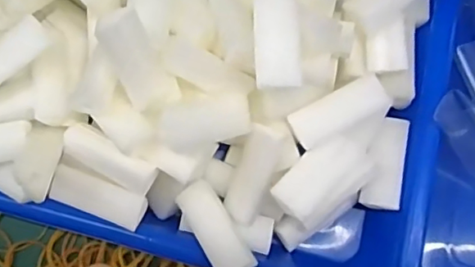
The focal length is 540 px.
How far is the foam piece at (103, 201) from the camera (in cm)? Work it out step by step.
Endpoints: (53, 178), (144, 215)
True size ~ 4.7 cm
Size in the image = sqrt((144 - 53)**2 + (215 - 178)**2) = 98 px
Depth = focal length * true size / size in the image = 540 * 4.7 / 98 = 25.9 cm
